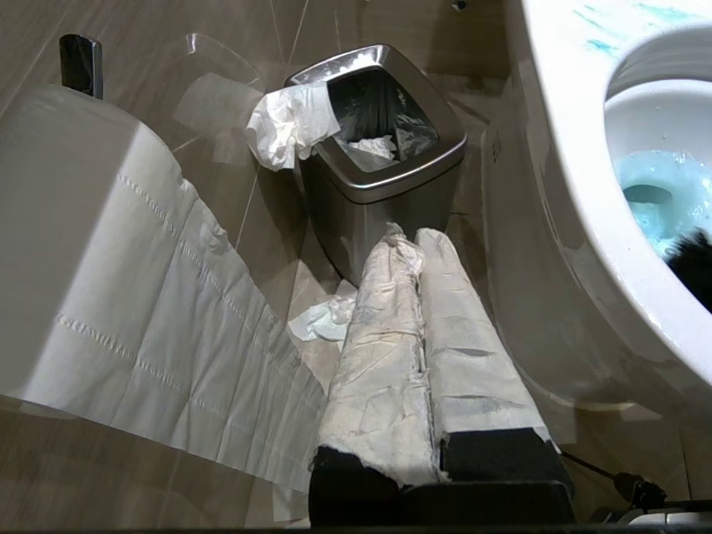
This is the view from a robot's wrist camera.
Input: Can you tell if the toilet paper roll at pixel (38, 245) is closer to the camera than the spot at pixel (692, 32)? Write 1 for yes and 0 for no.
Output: 1
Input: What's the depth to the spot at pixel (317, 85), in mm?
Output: 574 mm.
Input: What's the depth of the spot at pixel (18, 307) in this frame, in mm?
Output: 140 mm.
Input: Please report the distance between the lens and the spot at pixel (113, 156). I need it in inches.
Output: 7 in.
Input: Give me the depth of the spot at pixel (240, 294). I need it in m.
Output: 0.28 m.
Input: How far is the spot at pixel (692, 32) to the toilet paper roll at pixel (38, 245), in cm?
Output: 59 cm.
